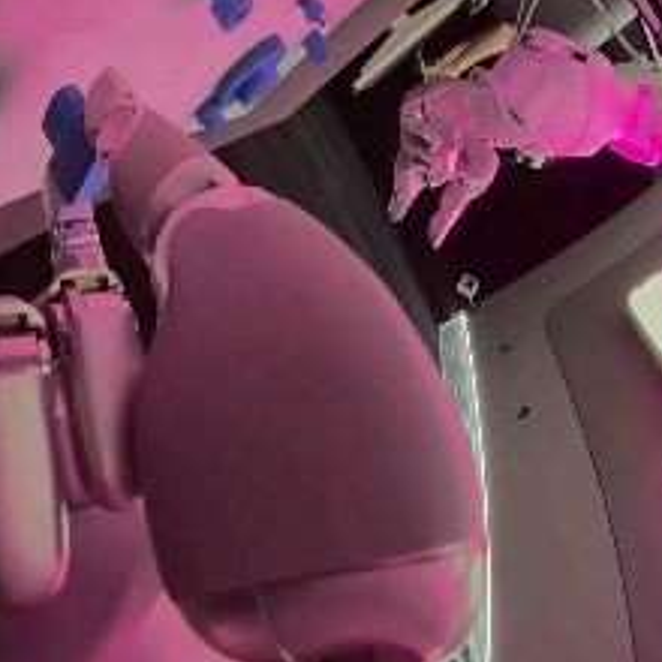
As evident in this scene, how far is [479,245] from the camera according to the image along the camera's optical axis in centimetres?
330.6

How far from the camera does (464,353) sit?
307.3 centimetres

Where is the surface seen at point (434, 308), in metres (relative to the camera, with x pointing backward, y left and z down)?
(-3.450, -0.865, -0.132)

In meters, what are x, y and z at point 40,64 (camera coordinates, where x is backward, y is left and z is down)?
(-0.093, 0.087, -0.068)

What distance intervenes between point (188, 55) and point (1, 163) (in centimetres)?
10.4

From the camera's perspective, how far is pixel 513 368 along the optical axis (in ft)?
8.616

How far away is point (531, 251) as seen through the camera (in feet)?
10.477

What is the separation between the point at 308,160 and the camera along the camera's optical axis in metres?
1.847

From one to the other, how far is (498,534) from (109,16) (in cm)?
213.9

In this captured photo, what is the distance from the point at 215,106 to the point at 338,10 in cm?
14.4

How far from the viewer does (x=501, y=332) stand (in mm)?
2979

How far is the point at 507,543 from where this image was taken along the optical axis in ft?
5.908

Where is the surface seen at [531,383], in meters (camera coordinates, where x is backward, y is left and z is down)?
(-2.431, -1.217, 0.270)

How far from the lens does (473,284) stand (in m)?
3.377

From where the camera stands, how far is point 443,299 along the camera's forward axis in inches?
134.70
